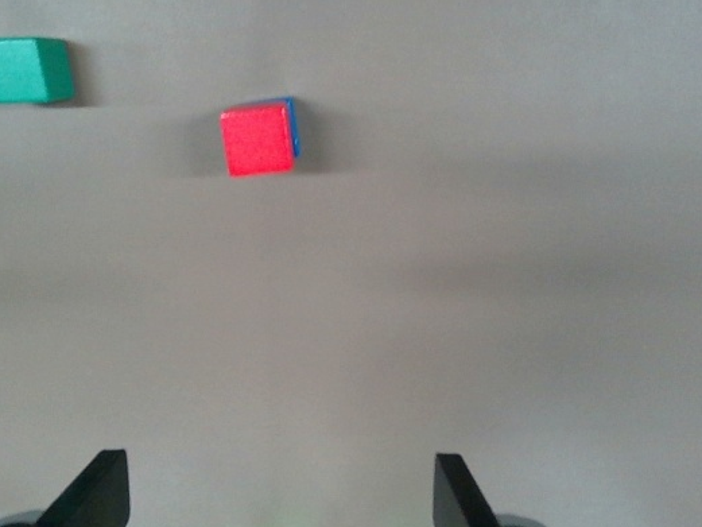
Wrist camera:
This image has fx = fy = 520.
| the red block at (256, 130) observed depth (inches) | 15.7 |
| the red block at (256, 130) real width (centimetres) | 5.3 |
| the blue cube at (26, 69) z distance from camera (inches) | 16.4 |
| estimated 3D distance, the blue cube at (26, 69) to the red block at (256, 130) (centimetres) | 19.7 |
